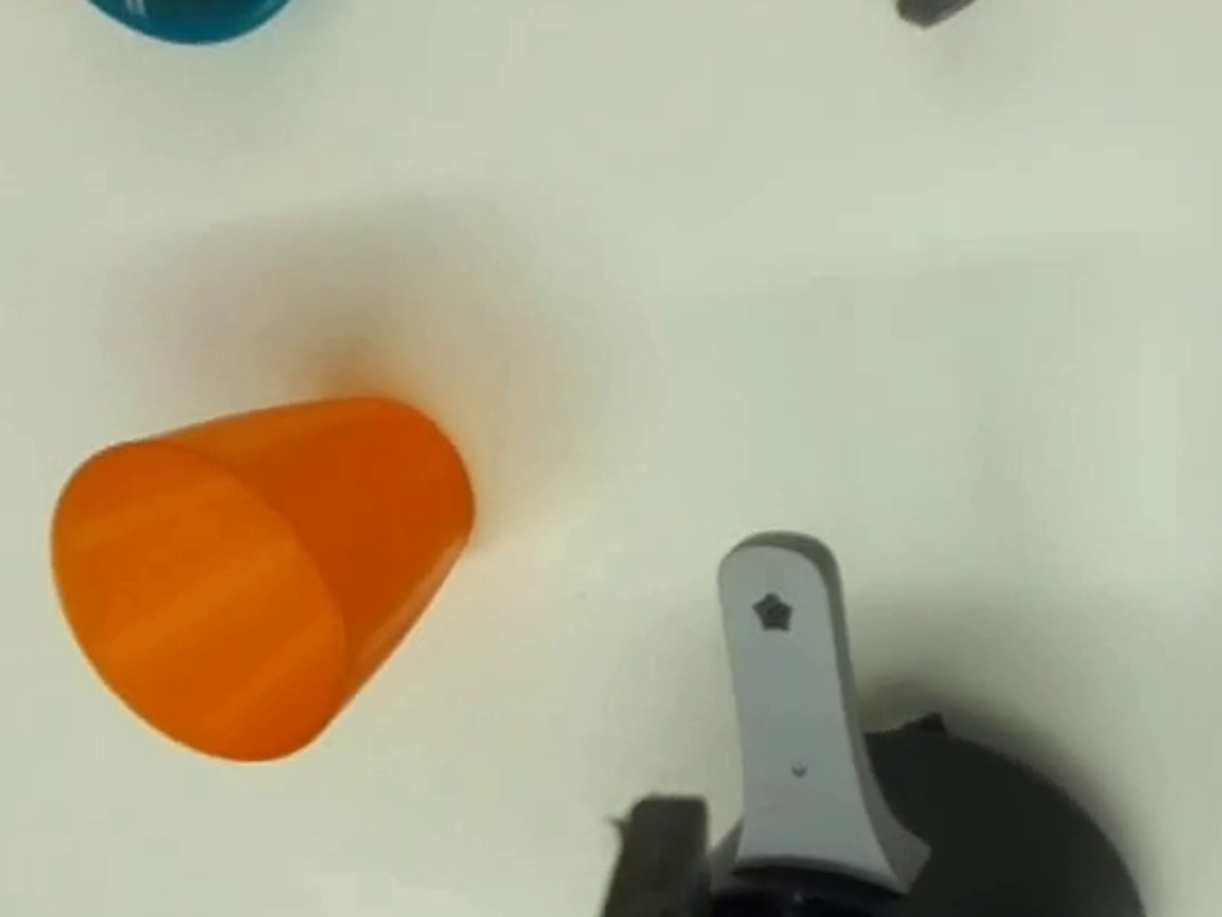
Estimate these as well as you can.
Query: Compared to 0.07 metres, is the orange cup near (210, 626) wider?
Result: Yes.
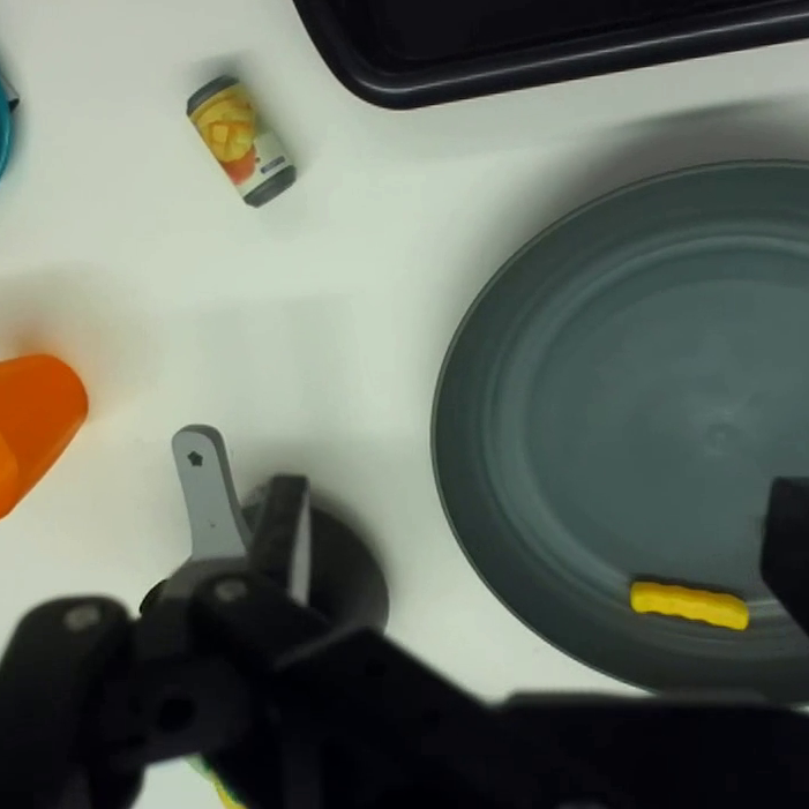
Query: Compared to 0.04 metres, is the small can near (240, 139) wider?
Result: No.
